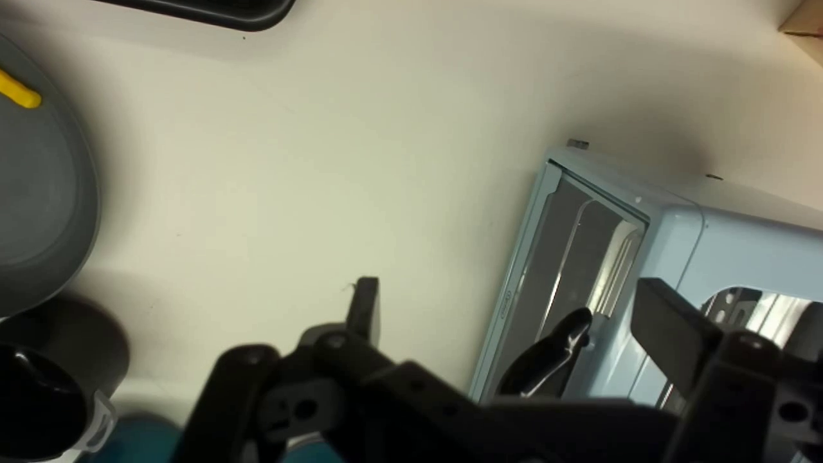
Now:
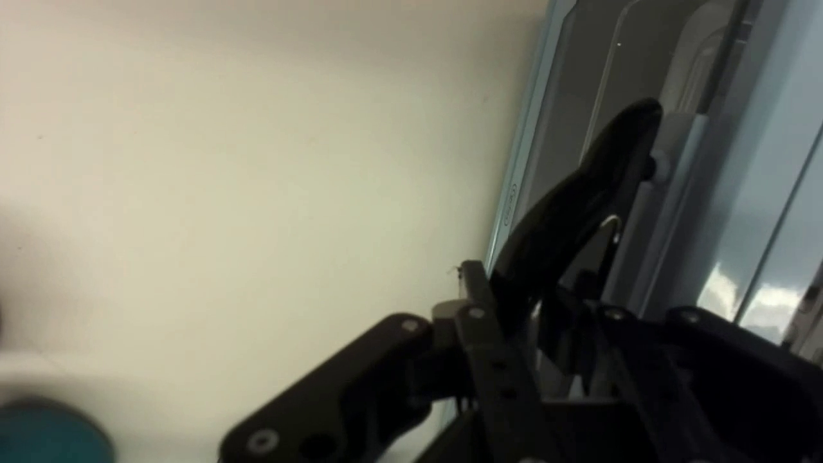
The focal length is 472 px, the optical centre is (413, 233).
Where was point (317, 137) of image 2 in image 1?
[370, 244]
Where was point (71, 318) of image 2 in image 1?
[179, 357]
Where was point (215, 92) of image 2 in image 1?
[302, 212]
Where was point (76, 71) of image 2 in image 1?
[210, 194]
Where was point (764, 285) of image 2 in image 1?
hidden
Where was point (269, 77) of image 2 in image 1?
[341, 204]
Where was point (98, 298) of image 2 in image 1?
[201, 344]
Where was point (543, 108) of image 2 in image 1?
[530, 246]
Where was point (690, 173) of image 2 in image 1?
[592, 349]
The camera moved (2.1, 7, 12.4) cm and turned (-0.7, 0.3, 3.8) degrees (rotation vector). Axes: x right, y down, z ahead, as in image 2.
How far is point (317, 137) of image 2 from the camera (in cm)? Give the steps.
In image 1: (370, 244)
Lens distortion: small
Corrected for the turn = (370, 244) rotated by (0.7, -0.3, -3.8) degrees = (368, 241)
Disparity in y = 241 − 137 = 104 px
Pixels from centre = 241 − 233 = 8 px
Depth = (focal length × move down − pixels from centre × move ahead) ÷ disparity = (472 × 7 − 8 × 12.4) ÷ 104 = (3304 − 99.2) ÷ 104 = 3204.8 ÷ 104 = 30.8 cm
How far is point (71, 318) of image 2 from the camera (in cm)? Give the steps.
In image 1: (179, 357)
Lens distortion: small
Corrected for the turn = (179, 357) rotated by (0.7, -0.3, -3.8) degrees = (185, 366)
Disparity in x = 185 − 71 = 114 px
Pixels from centre = 185 − 413 = -228 px
Depth = (focal length × move right − pixels from centre × move ahead) ÷ disparity = (472 × 2.1 − (-228) × 12.4) ÷ 114 = (991.2 − (-2827.2)) ÷ 114 = 3818.4 ÷ 114 = 33.5 cm
